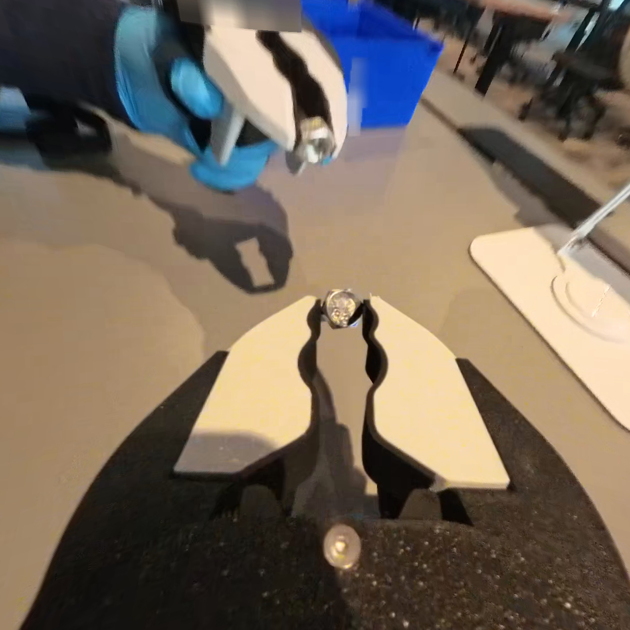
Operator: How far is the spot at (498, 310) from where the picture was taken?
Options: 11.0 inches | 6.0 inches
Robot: 11.0 inches
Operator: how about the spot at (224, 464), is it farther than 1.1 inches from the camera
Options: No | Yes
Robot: Yes
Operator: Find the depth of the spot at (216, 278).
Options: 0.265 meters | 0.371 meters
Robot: 0.265 meters
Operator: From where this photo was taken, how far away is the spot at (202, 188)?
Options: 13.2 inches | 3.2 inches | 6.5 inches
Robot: 13.2 inches
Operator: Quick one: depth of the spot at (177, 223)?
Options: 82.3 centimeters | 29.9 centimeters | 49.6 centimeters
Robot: 29.9 centimeters
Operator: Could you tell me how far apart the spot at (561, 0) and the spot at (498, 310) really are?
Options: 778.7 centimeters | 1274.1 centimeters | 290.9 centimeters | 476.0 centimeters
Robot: 476.0 centimeters
